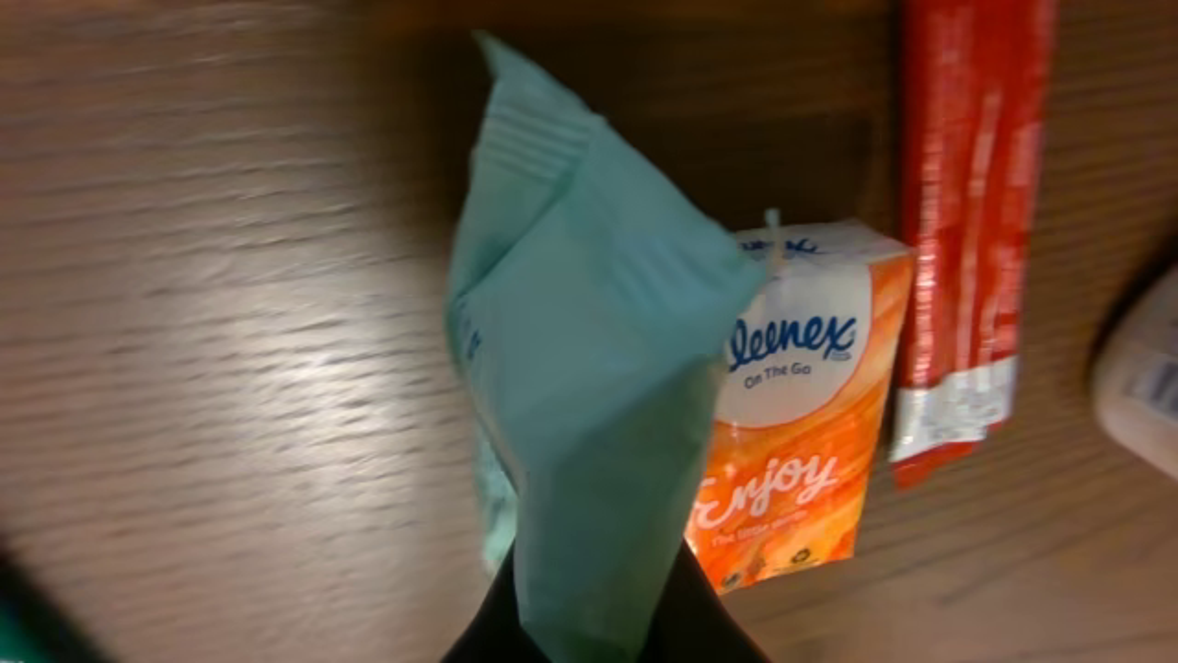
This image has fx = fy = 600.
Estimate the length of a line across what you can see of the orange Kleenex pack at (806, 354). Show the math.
Actual size ≈ 7.4 cm
Edge pixels: (769, 580), (829, 224)
Size in the image = √((829 − 769)² + (580 − 224)²) = 361 px
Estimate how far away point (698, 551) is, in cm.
11.4
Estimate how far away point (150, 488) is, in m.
0.119
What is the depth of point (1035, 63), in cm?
10.7
